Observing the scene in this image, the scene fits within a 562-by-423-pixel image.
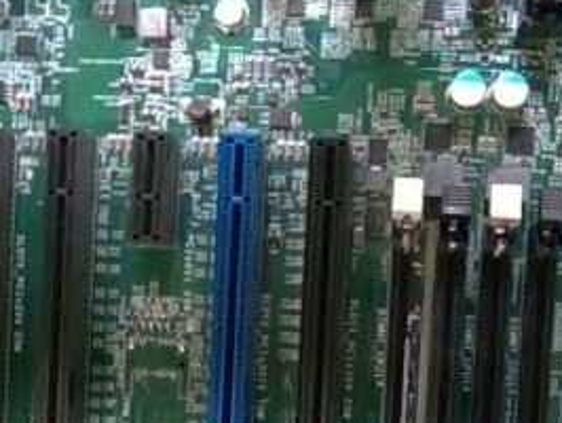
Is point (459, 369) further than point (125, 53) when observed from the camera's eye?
No

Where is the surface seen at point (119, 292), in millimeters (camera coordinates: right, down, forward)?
(-39, 20, 203)

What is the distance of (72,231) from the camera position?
7.80 inches

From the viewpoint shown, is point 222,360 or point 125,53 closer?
point 222,360

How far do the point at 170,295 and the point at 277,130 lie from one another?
1.84 inches

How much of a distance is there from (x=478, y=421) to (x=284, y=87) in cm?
9.0

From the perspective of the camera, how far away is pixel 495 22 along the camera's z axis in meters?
0.196

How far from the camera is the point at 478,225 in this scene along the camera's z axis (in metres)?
0.189

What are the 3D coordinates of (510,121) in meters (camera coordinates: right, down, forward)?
(0.053, -0.020, 0.193)

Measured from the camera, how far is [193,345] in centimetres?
19.9

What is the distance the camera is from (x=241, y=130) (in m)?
0.202

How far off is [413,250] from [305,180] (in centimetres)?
3.0

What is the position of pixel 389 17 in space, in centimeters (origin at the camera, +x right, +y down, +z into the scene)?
(2.6, -4.4, 20.0)

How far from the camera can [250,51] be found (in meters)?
0.204

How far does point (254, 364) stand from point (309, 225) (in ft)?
0.115

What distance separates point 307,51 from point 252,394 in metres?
0.081

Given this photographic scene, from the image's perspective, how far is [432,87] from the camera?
0.645ft

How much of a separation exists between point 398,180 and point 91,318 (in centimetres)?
8.1

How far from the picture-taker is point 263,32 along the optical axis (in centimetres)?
20.4

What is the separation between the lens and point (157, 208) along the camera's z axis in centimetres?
19.4
